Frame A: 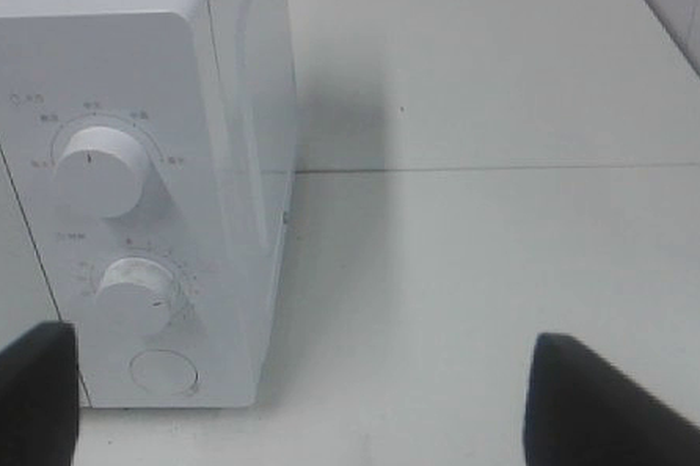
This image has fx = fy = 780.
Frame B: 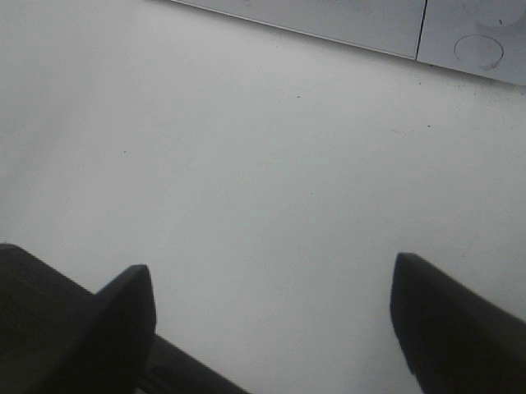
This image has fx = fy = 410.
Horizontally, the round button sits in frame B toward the right.
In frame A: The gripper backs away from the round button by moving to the right.
